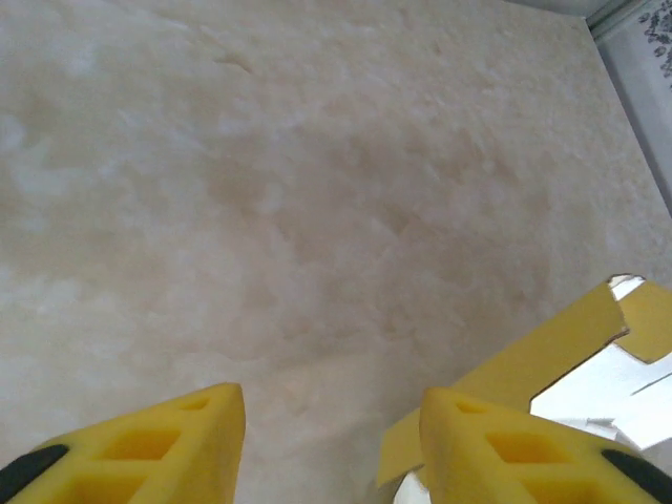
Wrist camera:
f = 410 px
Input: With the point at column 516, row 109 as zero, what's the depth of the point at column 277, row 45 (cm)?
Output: about -14.1 cm
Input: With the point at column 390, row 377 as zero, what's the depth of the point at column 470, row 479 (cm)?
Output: about -22.2 cm
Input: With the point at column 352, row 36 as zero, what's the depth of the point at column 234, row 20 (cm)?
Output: about -5.6 cm
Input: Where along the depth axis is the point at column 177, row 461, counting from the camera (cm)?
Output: about 6.1 cm
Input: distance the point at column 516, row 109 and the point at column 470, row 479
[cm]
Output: about 47.9 cm
